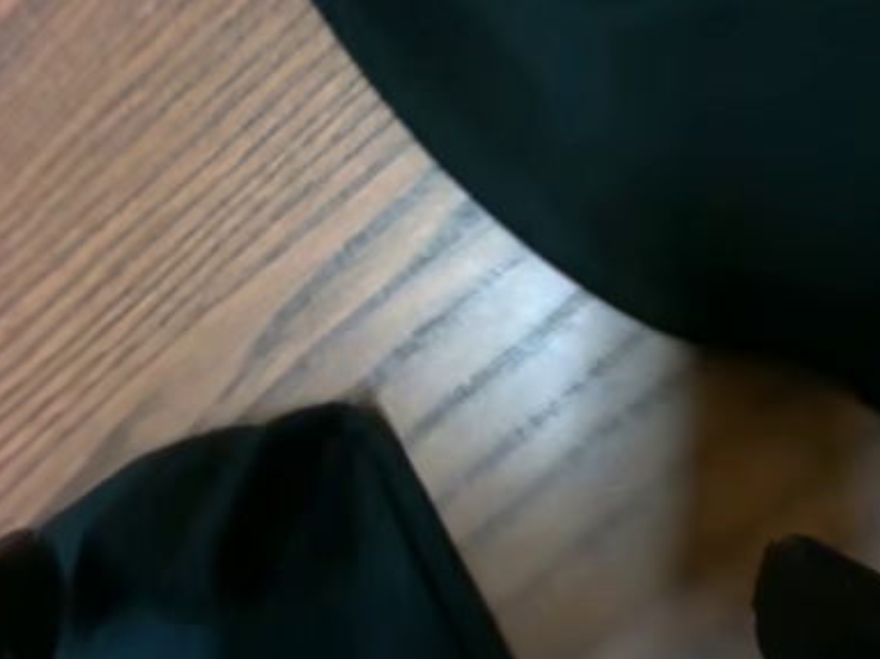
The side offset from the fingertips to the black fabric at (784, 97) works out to 5.3 centimetres right.
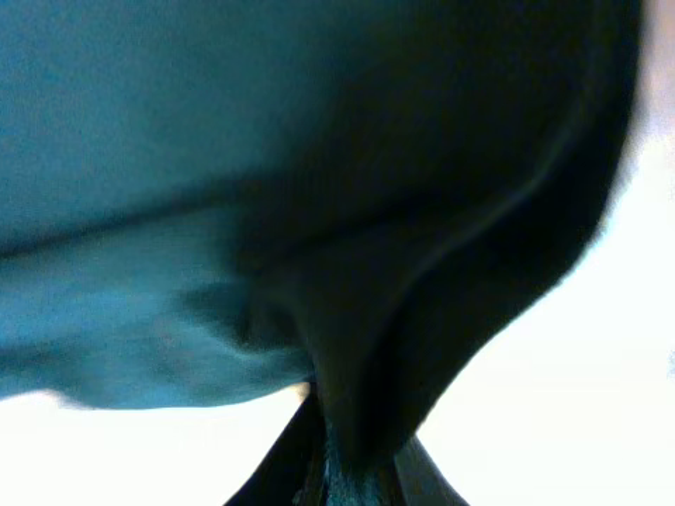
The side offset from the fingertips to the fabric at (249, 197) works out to 2.1 centimetres left.
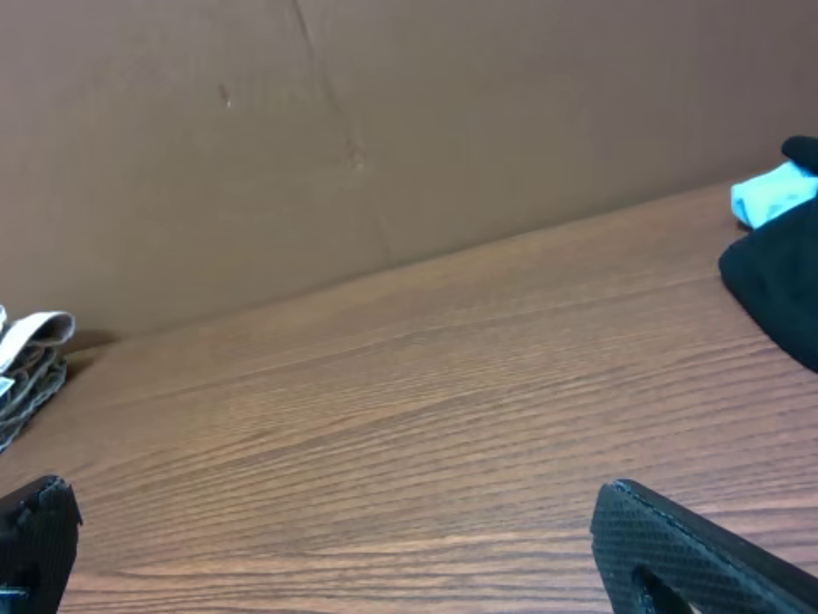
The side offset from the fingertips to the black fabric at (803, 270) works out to 30.1 centimetres right.
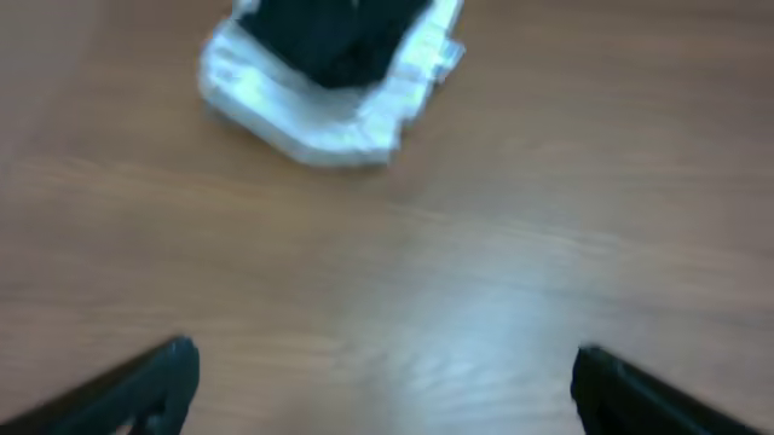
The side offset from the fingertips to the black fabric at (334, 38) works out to 5.5 centimetres left.
